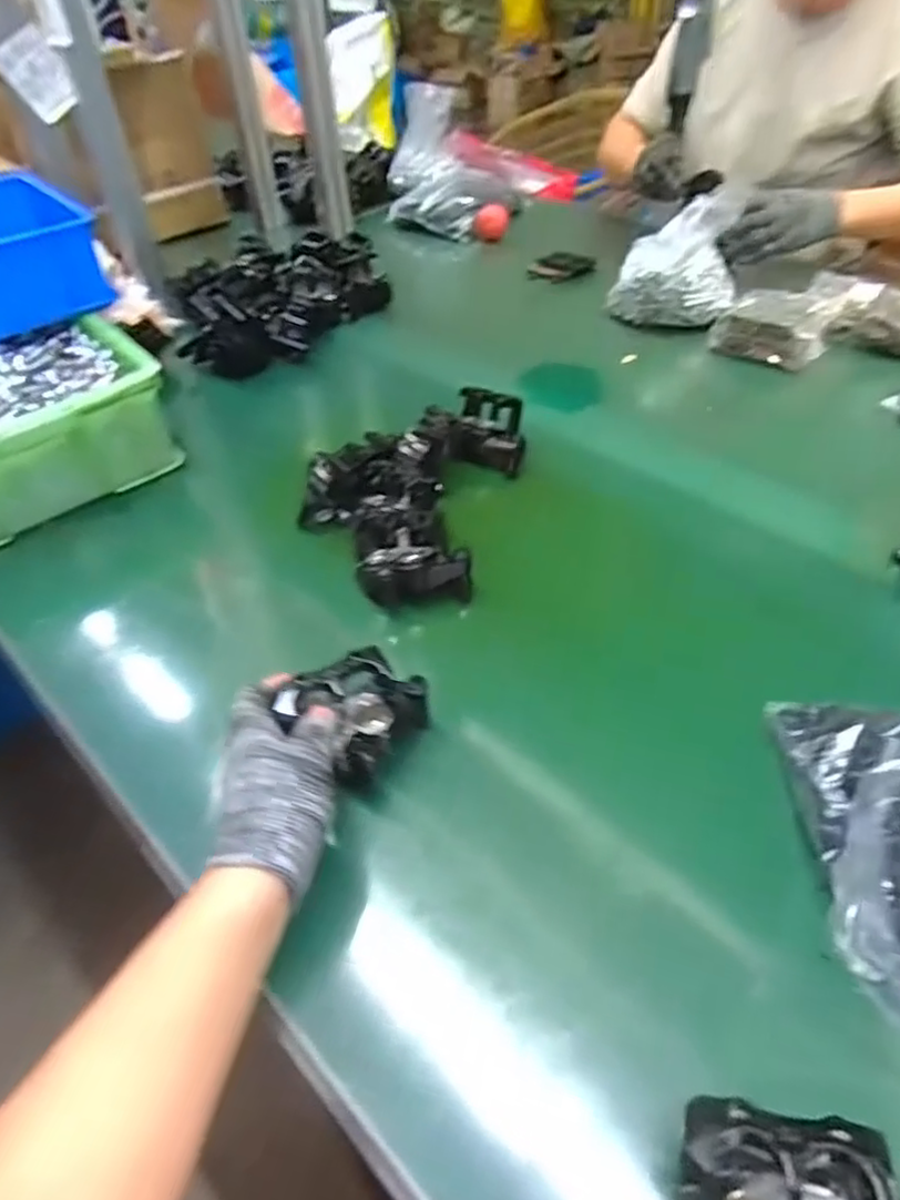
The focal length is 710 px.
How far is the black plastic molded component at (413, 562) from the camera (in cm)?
62.5
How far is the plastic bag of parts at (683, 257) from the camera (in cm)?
98.1
